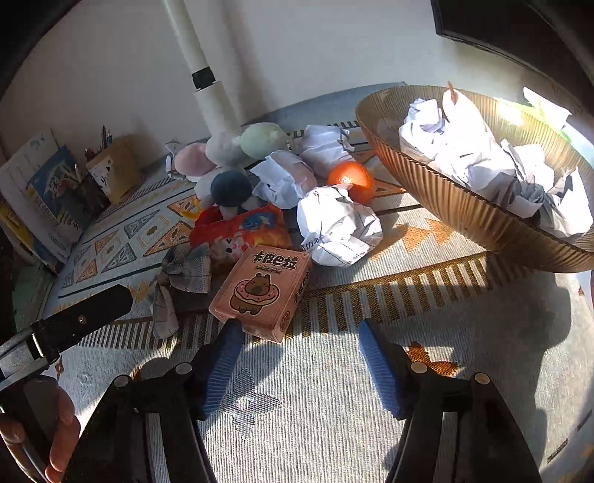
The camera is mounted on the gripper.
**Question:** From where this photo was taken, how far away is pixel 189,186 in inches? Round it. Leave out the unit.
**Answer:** 11

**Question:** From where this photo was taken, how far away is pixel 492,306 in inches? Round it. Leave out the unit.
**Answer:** 4

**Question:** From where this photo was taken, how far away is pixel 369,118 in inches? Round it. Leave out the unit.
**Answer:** 6

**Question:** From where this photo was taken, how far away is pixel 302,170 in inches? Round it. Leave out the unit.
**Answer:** 7

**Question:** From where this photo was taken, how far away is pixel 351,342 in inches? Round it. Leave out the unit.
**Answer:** 5

